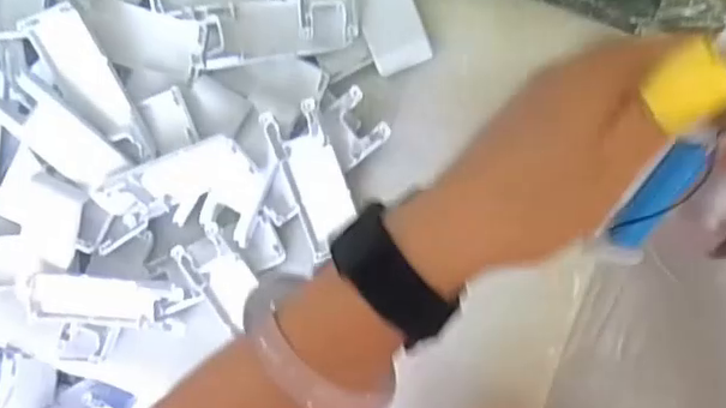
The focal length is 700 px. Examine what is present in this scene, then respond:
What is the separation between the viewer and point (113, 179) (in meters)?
0.48

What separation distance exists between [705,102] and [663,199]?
5.9 centimetres

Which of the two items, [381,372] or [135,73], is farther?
[135,73]

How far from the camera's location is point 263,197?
489 mm

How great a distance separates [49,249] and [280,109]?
185 millimetres

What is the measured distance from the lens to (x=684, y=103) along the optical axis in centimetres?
23.5

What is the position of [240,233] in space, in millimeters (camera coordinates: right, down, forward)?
(-83, 21, 488)

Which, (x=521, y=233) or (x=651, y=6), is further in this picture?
(x=651, y=6)

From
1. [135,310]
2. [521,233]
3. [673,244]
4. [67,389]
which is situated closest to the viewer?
[521,233]

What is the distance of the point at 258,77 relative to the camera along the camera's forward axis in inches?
19.47

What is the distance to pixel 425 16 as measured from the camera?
1.561 feet

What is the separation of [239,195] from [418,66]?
14.9 centimetres

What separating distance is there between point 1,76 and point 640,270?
1.482 ft

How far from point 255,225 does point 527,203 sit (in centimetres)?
27.3

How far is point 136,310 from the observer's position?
1.650 ft

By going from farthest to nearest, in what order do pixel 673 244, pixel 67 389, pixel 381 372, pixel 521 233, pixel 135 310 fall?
pixel 67 389
pixel 135 310
pixel 673 244
pixel 381 372
pixel 521 233

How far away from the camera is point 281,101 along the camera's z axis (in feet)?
1.62

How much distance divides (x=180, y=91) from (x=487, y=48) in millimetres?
203

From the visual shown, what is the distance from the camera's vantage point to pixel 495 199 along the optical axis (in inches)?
10.06

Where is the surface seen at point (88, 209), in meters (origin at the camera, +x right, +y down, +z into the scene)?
(-0.184, 0.005, 0.486)

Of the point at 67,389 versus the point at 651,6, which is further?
the point at 67,389

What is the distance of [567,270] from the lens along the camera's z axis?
1.509 feet

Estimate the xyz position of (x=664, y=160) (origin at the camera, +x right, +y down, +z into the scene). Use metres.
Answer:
(0.123, -0.018, 0.281)
